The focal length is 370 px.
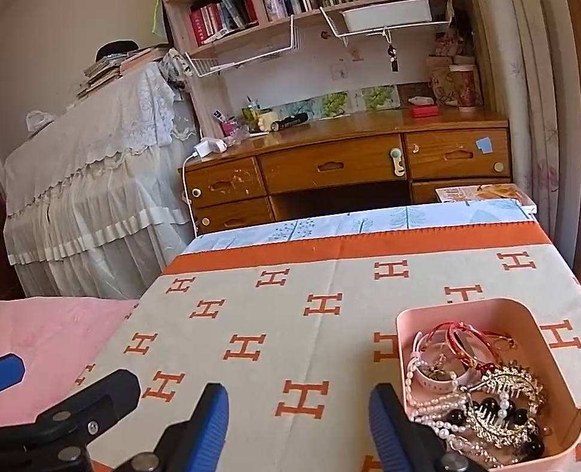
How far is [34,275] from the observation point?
1.895 meters

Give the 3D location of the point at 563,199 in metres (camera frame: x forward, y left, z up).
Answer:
(0.884, -0.821, 0.151)

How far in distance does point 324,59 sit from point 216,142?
0.636 m

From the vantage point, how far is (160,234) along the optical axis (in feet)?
4.699

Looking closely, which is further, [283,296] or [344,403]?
[283,296]

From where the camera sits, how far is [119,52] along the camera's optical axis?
1.509 meters

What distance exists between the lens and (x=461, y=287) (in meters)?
0.402

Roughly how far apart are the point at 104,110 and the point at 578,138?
1818 mm

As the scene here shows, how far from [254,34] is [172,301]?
1219 millimetres

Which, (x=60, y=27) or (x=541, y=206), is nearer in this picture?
(x=541, y=206)

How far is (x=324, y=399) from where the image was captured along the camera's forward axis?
12.16 inches

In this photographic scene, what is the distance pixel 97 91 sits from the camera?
1568 millimetres

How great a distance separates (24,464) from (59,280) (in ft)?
6.805

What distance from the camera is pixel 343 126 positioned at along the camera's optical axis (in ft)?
4.205

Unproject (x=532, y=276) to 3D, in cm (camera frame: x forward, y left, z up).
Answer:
(38.1, -30.1, -3.9)

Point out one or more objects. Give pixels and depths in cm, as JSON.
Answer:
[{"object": "gold leaf-shaped hair comb", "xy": [506, 393], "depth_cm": 23.1}, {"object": "pink tray", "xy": [553, 416], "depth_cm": 20.2}]

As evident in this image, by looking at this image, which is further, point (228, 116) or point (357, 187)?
point (228, 116)

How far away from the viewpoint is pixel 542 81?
792 millimetres
